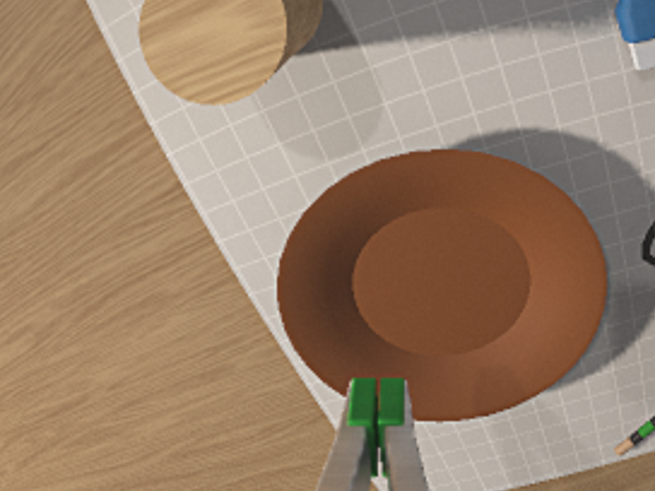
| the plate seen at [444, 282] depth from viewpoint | 26.0 cm |
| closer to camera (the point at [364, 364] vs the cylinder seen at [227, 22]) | the cylinder seen at [227, 22] |
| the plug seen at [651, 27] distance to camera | 18.0 cm |
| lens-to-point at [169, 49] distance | 16.4 cm |
